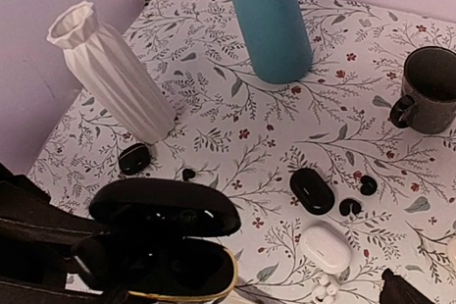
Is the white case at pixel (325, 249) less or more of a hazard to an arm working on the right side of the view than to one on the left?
more

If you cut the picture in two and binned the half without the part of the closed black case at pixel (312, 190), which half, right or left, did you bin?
left

